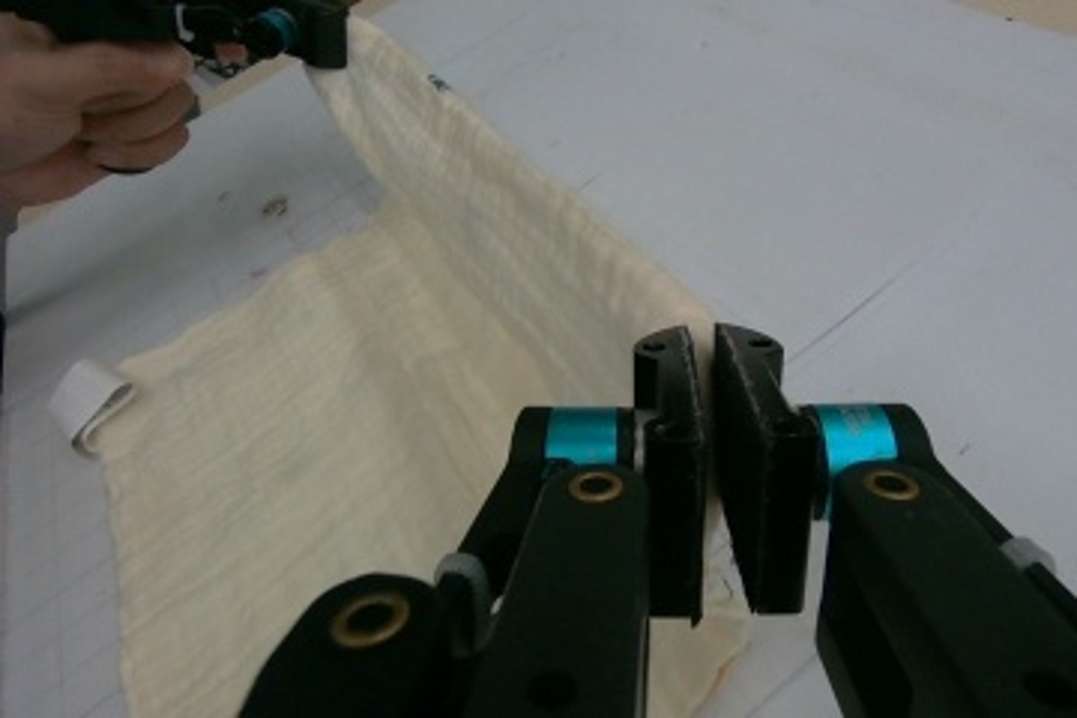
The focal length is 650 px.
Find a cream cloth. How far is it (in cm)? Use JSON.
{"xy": [306, 444], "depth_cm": 26.5}
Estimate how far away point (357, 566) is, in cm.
22.5
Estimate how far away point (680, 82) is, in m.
0.343
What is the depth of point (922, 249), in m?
0.240
